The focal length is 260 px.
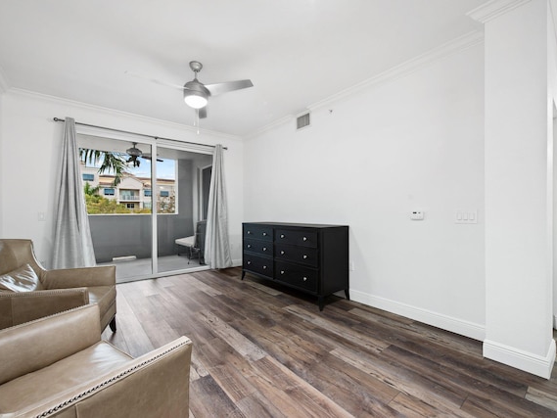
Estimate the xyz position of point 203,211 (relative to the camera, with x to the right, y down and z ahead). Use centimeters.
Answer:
(-153, 6, 525)

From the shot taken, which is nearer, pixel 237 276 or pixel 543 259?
pixel 543 259

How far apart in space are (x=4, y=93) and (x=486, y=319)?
582cm

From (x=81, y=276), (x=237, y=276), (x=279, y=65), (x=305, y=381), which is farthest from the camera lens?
(x=237, y=276)

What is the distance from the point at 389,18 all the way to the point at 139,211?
170 inches

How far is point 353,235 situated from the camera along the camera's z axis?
11.1 ft

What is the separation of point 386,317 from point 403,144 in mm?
1902

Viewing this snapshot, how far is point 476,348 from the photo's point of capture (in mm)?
2230

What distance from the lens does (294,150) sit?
433cm

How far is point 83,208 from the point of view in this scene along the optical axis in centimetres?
368

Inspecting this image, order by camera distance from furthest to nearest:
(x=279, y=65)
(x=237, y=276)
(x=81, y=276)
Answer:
(x=237, y=276) → (x=279, y=65) → (x=81, y=276)

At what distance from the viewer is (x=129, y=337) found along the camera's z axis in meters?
2.41

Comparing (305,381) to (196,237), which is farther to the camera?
(196,237)

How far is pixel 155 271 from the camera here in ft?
14.8

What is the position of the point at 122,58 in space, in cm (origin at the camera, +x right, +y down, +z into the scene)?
(-162, -156, 267)

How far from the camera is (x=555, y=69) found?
2254mm

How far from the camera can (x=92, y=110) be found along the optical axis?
3885 mm

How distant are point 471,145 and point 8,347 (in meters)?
3.44

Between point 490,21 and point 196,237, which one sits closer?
point 490,21

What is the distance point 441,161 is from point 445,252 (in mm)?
895

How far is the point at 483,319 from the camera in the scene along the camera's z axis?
2349 mm

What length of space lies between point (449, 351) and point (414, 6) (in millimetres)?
2777

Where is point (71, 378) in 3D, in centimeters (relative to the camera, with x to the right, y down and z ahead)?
(-91, 75, 113)
